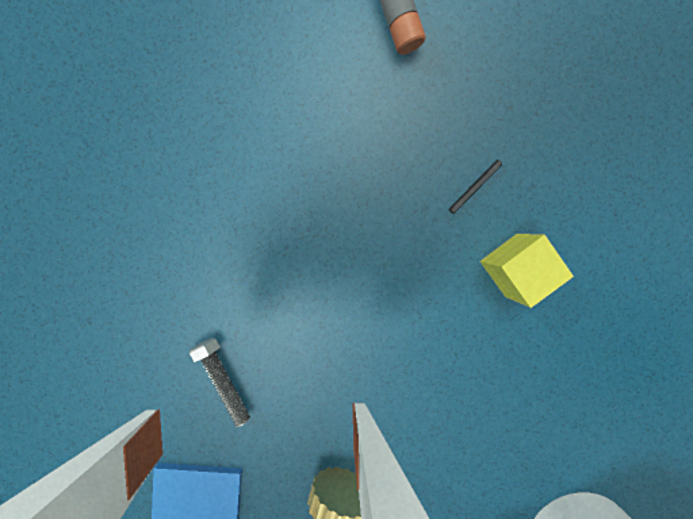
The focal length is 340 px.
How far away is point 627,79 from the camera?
20.4cm

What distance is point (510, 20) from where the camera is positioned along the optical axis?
199 mm

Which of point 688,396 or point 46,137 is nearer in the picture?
point 46,137

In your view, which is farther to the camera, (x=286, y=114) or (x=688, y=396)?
(x=688, y=396)

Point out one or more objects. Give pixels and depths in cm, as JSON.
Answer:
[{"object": "cube", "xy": [527, 268], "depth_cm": 18.5}, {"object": "bolt", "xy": [221, 380], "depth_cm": 20.4}, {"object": "tile", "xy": [195, 492], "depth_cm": 21.7}]

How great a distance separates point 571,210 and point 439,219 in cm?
8.2

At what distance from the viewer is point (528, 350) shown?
21.9 centimetres

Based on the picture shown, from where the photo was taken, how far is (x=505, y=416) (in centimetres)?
22.3

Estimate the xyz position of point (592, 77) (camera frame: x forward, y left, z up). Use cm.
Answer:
(20.4, -14.5, 10.8)

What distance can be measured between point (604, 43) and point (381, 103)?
0.445 feet

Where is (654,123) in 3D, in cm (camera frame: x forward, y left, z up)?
(20.7, -18.5, 8.2)

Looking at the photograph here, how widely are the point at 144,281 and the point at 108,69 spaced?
123 millimetres

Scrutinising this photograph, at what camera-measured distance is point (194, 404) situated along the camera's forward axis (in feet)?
0.710

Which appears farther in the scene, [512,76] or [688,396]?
[688,396]

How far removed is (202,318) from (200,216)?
62 millimetres

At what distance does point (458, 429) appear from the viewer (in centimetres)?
22.3

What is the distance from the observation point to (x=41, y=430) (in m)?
0.215

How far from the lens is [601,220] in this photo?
212 mm
